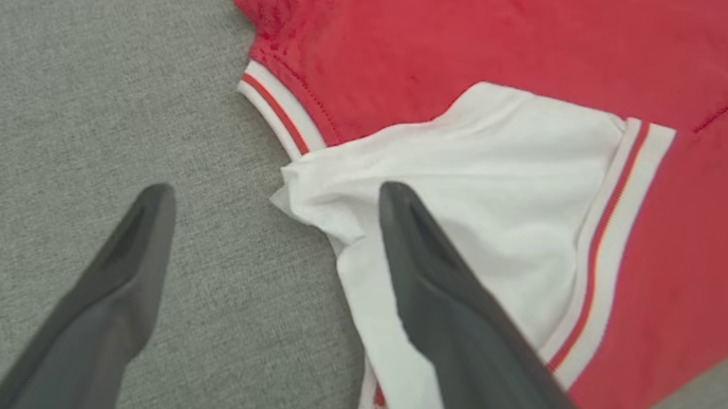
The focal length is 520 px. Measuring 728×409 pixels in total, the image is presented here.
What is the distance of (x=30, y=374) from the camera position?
60 mm

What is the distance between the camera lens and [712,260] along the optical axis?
222 mm

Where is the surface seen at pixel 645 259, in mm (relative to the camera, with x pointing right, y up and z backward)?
(100, -19, -210)

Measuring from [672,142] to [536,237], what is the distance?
0.085 metres

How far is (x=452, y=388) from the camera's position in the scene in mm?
78

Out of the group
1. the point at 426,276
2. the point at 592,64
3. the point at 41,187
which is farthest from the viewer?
the point at 592,64

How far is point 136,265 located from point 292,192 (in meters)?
0.110

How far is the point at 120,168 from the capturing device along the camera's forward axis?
0.631 ft

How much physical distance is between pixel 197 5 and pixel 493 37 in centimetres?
13.5

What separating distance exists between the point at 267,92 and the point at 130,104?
6.0 cm

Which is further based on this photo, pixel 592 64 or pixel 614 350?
pixel 592 64

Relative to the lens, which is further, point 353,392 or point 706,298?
point 706,298

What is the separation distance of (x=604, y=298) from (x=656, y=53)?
0.123m

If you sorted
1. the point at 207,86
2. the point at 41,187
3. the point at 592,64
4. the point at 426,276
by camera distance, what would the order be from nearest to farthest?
the point at 426,276, the point at 41,187, the point at 207,86, the point at 592,64

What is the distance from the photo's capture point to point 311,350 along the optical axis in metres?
0.186

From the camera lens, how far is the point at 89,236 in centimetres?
18.2

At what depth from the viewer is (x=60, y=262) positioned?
177 mm

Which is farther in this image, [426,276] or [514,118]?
[514,118]

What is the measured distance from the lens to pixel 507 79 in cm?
23.2

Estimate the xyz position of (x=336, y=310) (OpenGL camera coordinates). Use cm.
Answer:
(-1.0, -3.8, -19.2)

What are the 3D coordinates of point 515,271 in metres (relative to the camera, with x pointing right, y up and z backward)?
(0.050, -0.022, -0.192)

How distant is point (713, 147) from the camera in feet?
0.782
